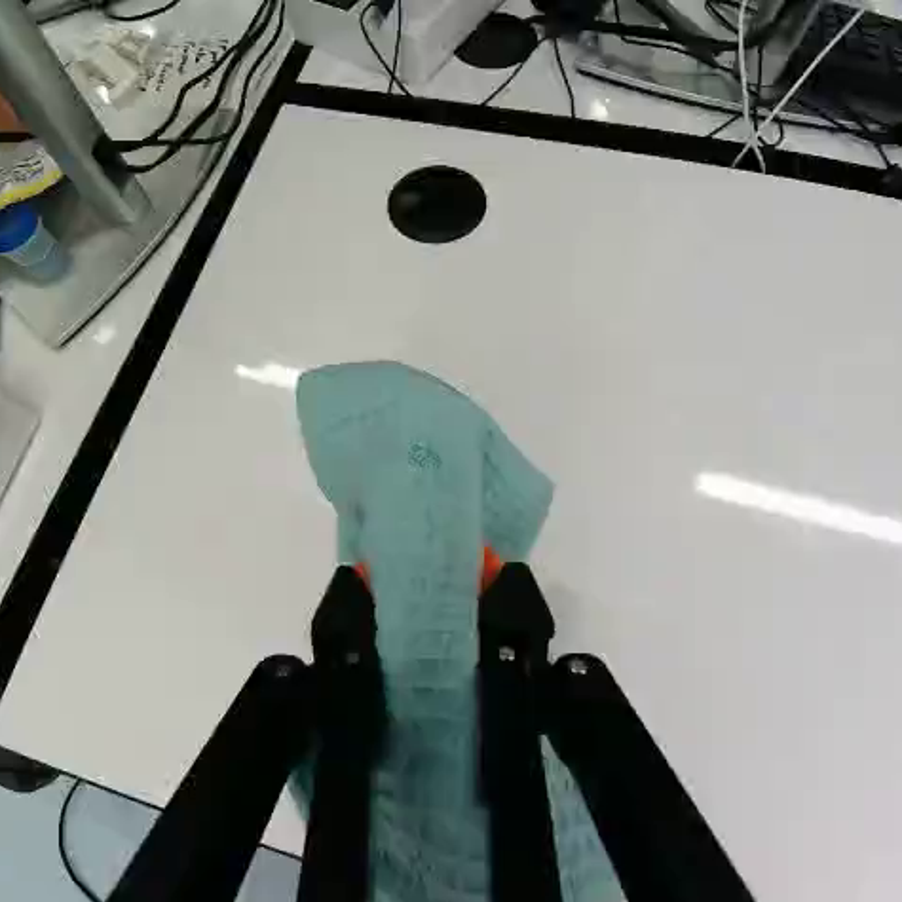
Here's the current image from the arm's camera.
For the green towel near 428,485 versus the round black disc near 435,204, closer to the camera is the green towel.
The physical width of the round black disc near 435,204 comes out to 9 cm.
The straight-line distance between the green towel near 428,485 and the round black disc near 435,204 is 38 cm.
